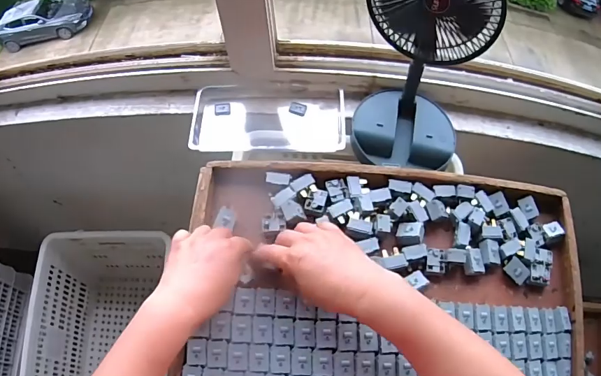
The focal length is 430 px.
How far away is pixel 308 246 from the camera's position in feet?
1.37

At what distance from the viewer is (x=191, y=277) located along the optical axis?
394 mm

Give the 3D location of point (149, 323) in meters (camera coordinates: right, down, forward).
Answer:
(-0.133, 0.119, 0.351)

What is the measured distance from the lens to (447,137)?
0.64 metres

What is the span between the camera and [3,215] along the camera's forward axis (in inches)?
44.62

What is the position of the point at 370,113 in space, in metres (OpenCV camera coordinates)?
(0.110, -0.118, 0.665)

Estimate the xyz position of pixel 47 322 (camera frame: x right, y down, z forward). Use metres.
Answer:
(-0.642, 0.327, 0.922)

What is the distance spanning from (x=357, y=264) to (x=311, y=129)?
359 mm

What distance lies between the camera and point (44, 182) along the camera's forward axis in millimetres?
1064

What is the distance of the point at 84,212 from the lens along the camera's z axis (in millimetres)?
1121

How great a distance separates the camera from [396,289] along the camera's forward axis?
36.8 centimetres

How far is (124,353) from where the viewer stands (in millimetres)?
326

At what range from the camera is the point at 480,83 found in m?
0.67
